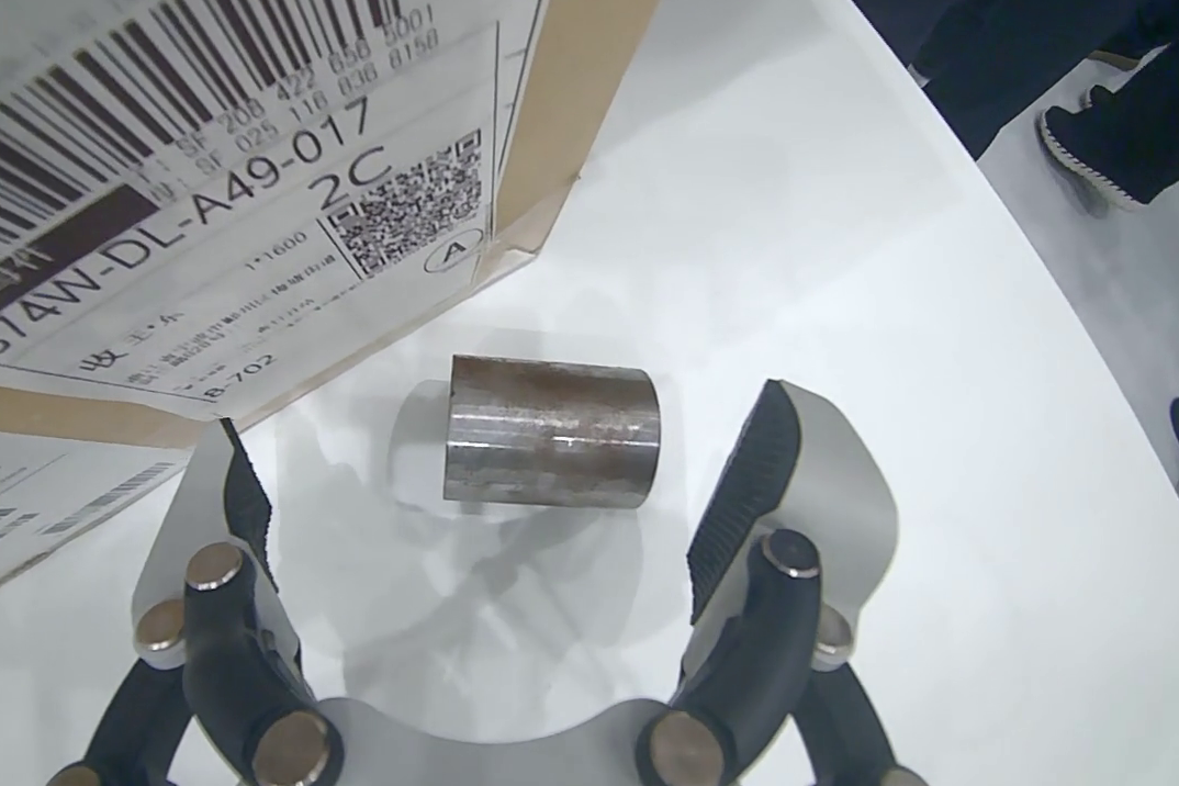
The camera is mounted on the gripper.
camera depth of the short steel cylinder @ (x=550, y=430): 4.9 in
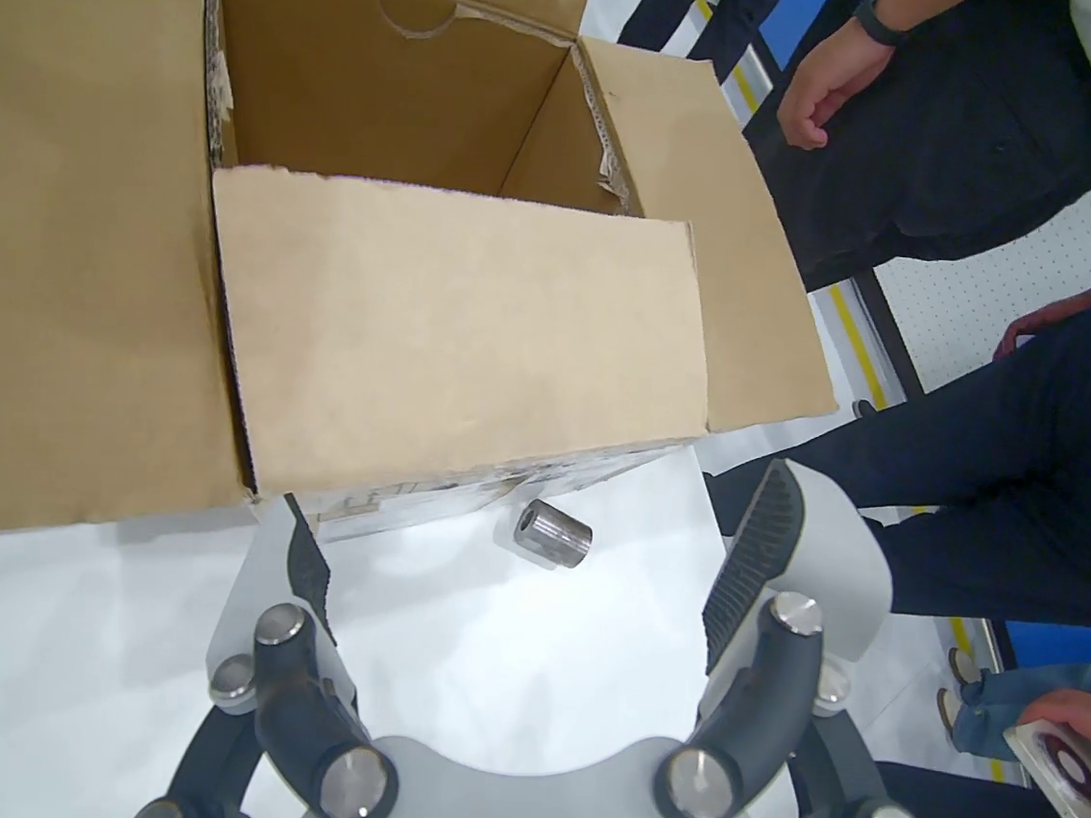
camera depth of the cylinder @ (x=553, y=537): 13.3 in
